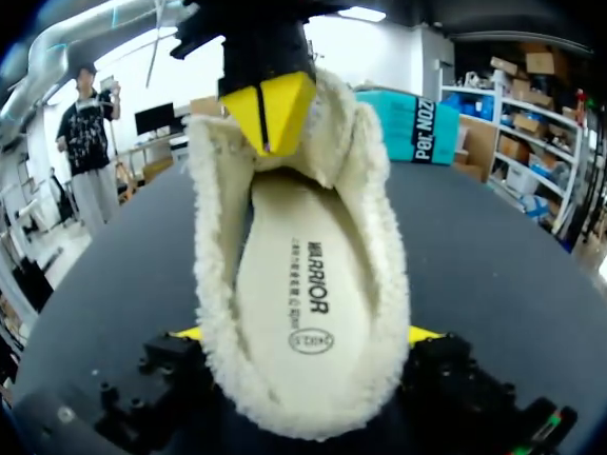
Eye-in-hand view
**Question:** depth of the surface at x=306, y=258
**Answer:** 11.2 cm

**Question:** Give the pixel coordinates of the insole.
**Answer:** x=307, y=289

**Question:** Point to the small round stamp, then give the depth in cm.
**Answer:** x=307, y=339, 7.6 cm

